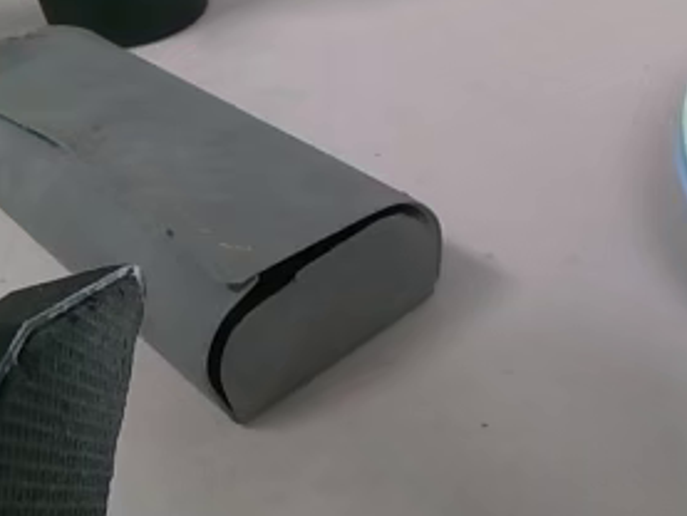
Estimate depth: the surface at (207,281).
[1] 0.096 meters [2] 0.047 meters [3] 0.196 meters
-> 3
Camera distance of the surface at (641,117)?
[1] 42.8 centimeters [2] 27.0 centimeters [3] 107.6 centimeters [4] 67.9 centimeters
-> 2
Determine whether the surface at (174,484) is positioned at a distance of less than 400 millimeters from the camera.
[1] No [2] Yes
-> 2
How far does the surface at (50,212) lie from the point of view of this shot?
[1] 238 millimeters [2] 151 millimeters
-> 1
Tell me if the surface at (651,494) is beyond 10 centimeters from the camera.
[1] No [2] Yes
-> 2
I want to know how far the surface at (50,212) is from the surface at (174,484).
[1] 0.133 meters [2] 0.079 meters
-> 2
